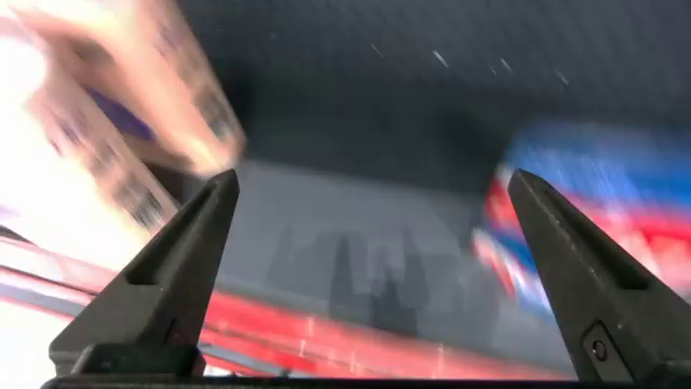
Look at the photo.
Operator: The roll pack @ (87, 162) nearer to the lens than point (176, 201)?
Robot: yes
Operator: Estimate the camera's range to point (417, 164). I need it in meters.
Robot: 0.369 meters
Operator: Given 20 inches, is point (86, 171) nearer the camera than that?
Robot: yes
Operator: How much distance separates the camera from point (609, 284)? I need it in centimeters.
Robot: 7.6 centimeters
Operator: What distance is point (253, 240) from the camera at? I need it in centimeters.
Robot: 33.8 centimeters
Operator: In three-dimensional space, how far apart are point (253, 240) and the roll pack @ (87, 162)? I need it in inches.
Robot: 5.8 inches
